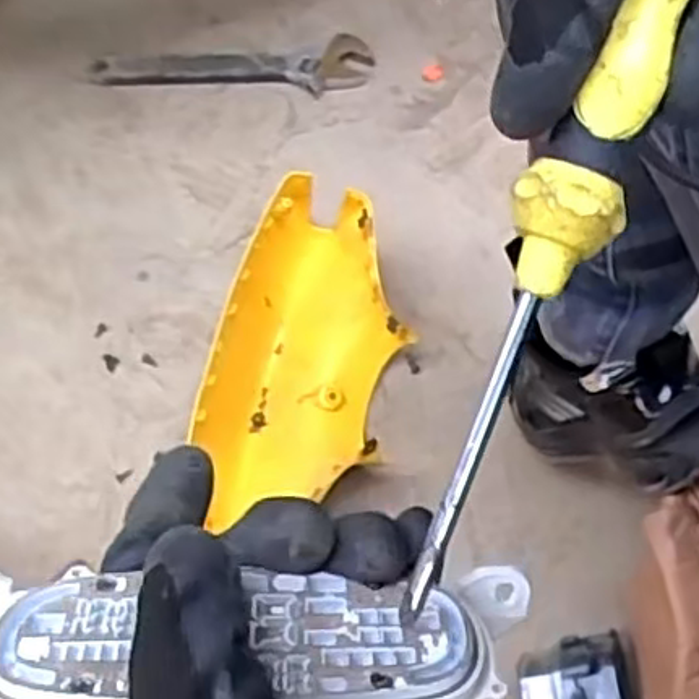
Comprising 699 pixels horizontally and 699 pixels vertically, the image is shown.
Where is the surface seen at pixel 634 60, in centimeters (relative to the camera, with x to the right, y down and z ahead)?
(6.5, -6.6, 21.4)

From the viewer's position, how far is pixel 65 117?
101.8 centimetres

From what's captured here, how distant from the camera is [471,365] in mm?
853

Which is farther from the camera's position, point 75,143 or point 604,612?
point 75,143

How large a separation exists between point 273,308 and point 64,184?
281 millimetres

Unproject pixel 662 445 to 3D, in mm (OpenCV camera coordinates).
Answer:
(194, 59, 587)

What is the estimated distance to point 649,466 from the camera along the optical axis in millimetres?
599

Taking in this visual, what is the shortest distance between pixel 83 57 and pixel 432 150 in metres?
0.404

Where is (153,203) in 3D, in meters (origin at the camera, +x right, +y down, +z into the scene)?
(-0.195, -0.146, 0.968)

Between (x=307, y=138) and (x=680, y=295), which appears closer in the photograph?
(x=680, y=295)

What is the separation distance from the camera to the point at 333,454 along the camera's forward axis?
813mm

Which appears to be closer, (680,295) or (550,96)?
(550,96)

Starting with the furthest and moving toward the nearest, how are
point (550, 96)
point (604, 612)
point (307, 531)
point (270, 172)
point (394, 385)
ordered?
1. point (270, 172)
2. point (394, 385)
3. point (604, 612)
4. point (307, 531)
5. point (550, 96)

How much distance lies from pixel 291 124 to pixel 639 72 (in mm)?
809

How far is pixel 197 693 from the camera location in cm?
20.5

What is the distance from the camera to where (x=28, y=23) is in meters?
1.070

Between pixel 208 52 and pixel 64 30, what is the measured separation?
16.7 cm

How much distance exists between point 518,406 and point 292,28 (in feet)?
1.751

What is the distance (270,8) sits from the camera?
3.489 ft

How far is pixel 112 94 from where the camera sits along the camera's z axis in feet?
3.329

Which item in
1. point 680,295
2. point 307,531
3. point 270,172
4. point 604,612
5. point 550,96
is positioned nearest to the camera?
point 550,96

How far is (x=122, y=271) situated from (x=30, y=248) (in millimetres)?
99

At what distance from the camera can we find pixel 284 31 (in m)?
1.041
